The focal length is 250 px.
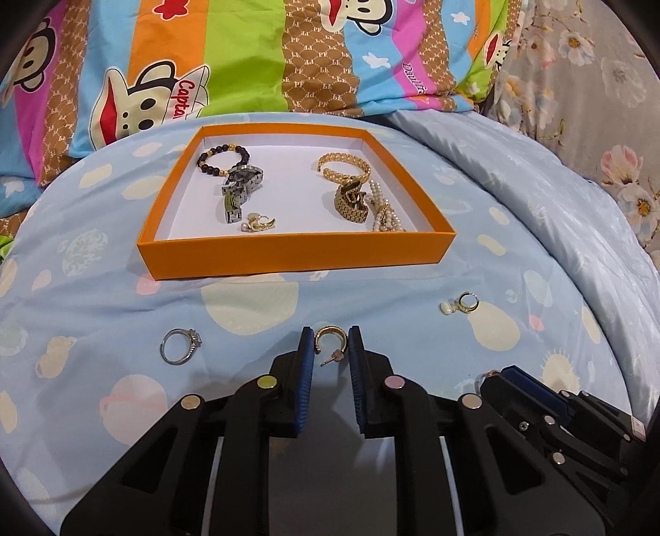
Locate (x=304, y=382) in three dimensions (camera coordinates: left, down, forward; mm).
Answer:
(9, 41, 83)

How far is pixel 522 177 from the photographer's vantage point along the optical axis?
328 mm

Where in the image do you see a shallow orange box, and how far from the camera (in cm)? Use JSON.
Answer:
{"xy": [298, 251], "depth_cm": 14.3}

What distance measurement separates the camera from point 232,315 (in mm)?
130

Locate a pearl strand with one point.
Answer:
[383,210]

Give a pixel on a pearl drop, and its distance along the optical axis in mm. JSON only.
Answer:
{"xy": [462, 304], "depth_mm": 160}

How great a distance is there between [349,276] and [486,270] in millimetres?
129

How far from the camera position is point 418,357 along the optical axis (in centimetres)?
13.2

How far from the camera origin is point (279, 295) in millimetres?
143

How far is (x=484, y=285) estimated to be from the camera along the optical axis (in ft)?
0.585

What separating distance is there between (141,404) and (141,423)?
0.010 meters

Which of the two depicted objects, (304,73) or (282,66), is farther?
(304,73)

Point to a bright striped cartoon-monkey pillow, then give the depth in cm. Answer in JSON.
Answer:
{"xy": [246, 61], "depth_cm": 30.5}

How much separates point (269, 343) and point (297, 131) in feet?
0.834

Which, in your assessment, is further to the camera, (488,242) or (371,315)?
(488,242)

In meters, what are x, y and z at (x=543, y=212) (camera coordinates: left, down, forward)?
(-0.291, -0.076, 0.247)

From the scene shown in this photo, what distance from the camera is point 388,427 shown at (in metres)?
0.064

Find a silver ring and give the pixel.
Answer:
[182,345]

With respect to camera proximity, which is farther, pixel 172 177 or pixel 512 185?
pixel 512 185

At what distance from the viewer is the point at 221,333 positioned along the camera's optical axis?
0.402 ft

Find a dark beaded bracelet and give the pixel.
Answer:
[223,159]

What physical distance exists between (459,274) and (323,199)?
131 millimetres

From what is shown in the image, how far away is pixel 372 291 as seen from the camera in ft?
0.512
